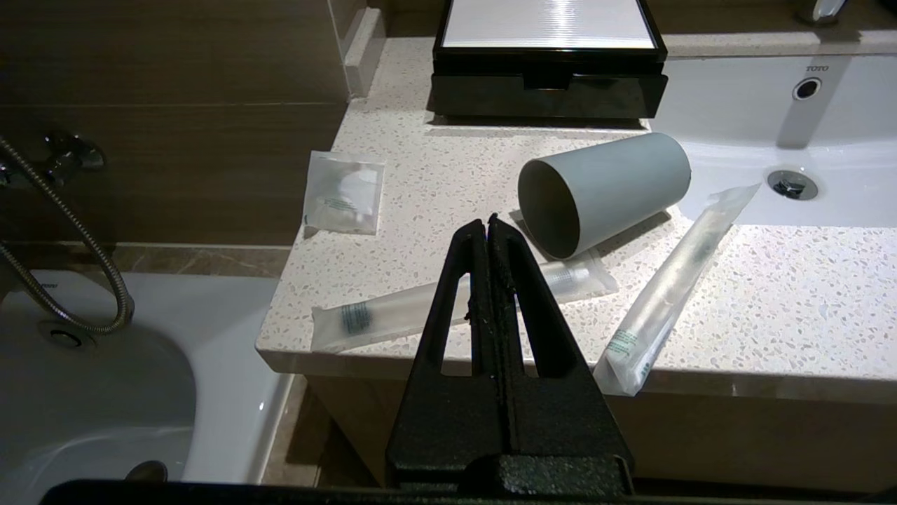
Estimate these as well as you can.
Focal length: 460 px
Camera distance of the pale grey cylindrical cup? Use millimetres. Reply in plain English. The camera is separated from the pale grey cylindrical cup by 302 millimetres.
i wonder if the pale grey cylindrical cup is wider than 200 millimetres No
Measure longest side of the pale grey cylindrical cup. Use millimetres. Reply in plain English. The overall length of the pale grey cylindrical cup works out to 126 millimetres.
